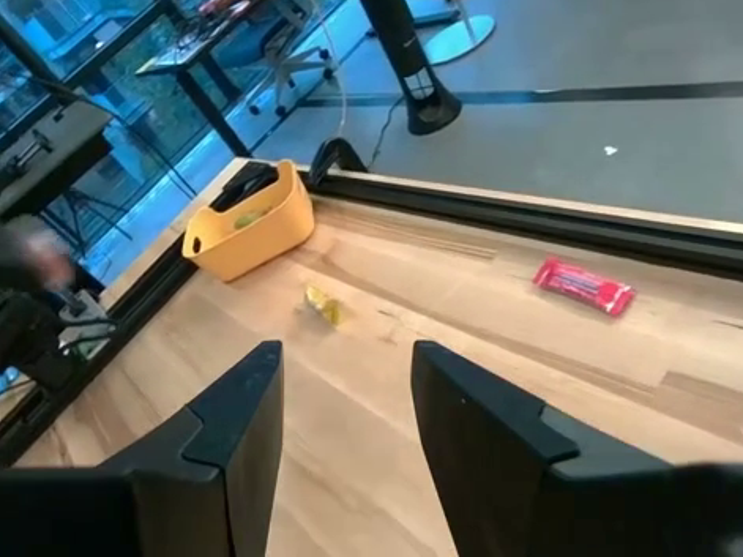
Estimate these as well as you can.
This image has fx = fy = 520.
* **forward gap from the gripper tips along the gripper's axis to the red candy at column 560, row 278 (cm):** 24.2
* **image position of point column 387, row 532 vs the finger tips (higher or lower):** lower
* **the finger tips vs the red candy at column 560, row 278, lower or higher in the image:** lower
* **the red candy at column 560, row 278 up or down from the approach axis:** down
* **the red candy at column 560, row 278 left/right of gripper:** right
